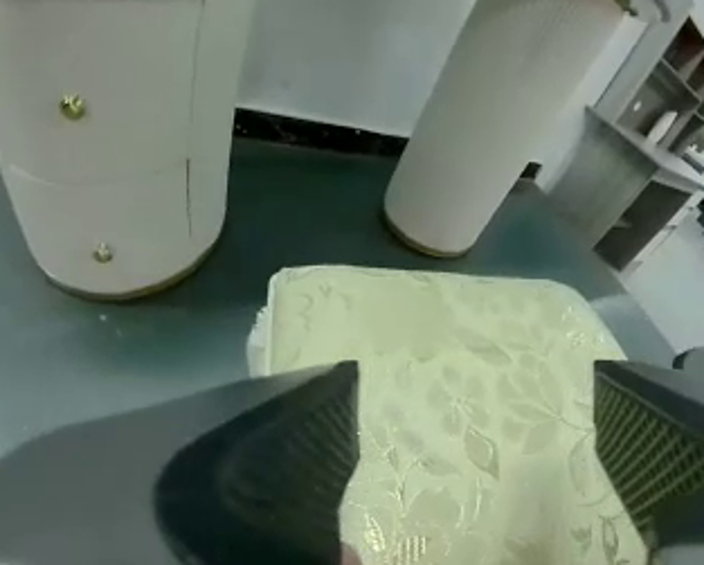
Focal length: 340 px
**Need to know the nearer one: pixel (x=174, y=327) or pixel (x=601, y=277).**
Pixel (x=174, y=327)

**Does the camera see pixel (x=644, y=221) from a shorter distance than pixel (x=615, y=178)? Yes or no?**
No

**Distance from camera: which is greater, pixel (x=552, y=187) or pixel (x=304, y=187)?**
Pixel (x=552, y=187)

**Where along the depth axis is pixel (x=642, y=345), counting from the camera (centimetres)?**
83.1 cm

